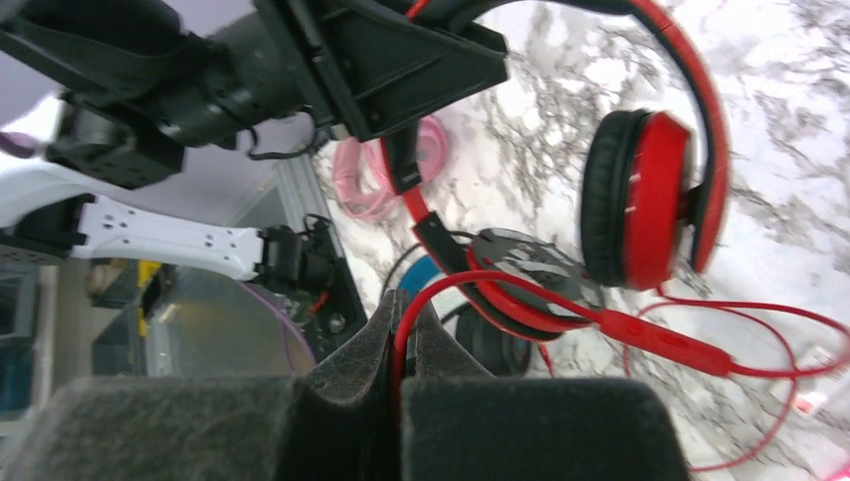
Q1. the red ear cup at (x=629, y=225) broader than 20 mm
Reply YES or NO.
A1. YES

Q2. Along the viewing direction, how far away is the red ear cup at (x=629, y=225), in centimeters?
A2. Around 19.7 cm.

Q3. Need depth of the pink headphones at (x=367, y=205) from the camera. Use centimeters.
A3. Close to 65.1 cm.

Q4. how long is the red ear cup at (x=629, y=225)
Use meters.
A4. Maybe 0.085 m.

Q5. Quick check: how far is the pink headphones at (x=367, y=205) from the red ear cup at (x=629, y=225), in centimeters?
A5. roughly 49.1 cm

